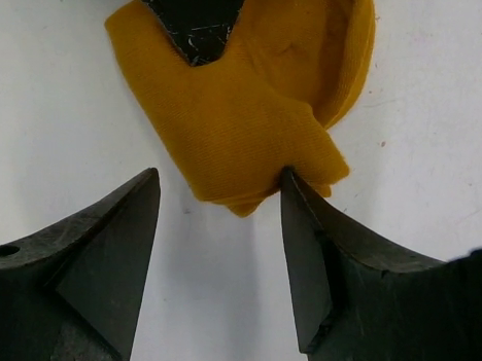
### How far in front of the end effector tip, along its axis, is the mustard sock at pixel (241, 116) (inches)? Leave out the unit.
0.7

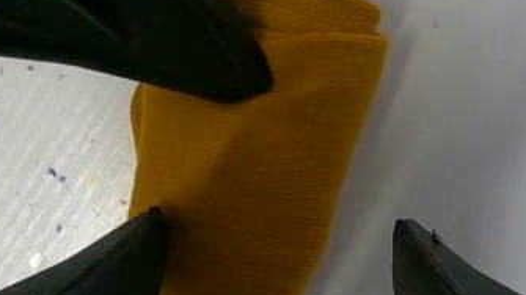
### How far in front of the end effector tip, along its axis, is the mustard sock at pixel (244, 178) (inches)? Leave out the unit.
0.4

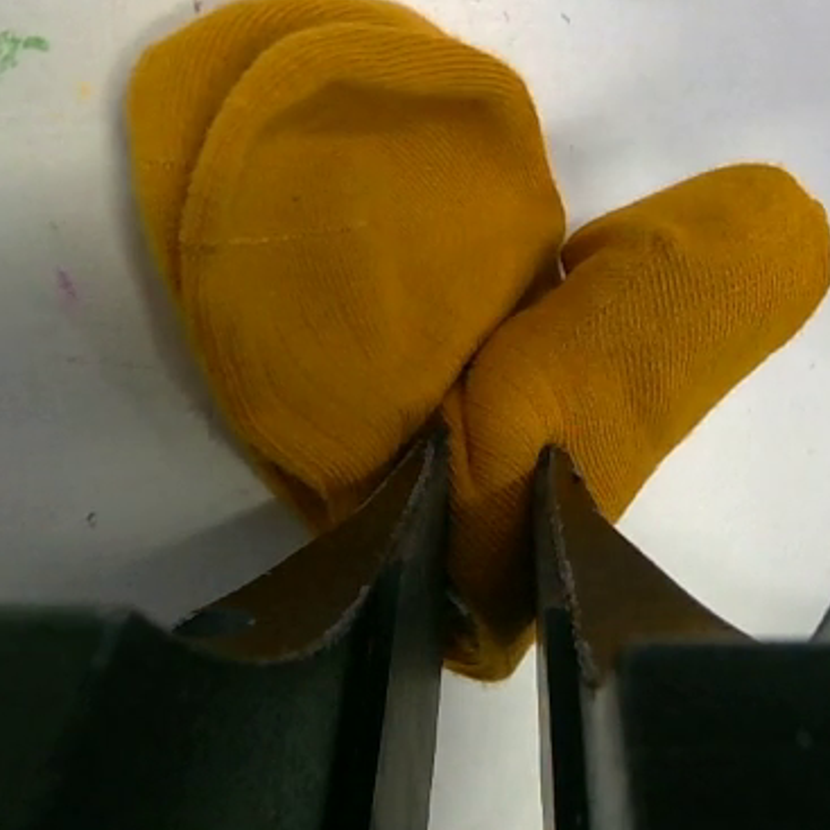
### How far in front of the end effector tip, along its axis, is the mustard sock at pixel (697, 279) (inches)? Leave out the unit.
0.9

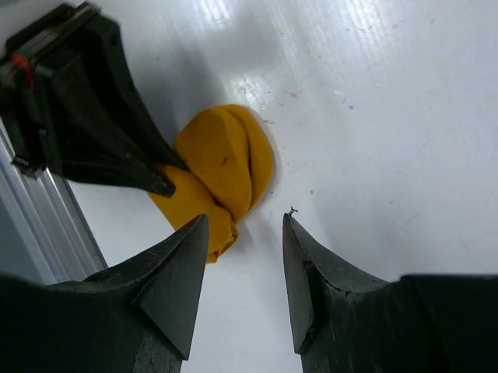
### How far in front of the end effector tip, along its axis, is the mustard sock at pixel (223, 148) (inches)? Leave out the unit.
3.5

